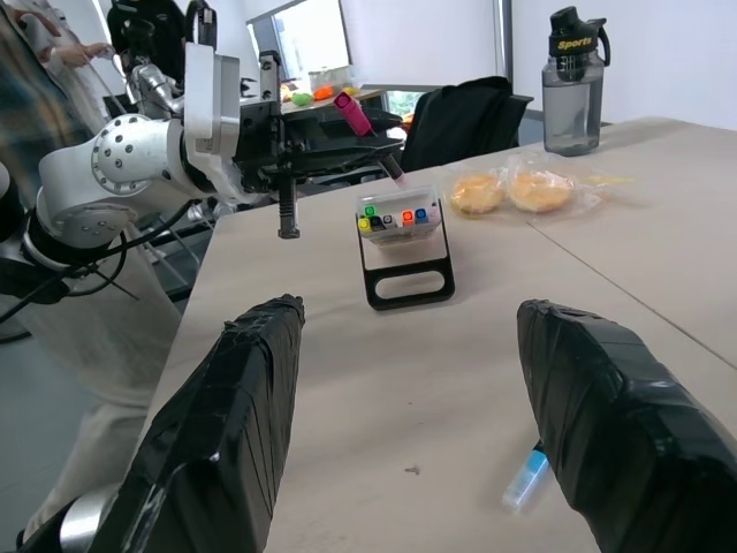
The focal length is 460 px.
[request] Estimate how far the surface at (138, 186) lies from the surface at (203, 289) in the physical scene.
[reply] around 255 mm
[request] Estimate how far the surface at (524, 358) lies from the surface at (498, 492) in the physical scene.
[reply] around 167 mm
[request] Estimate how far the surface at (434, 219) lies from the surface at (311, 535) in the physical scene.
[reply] around 256 mm
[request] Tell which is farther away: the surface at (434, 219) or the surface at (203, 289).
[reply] the surface at (203, 289)
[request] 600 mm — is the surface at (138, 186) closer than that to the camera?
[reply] yes
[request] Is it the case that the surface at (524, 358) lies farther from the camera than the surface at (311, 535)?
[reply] no
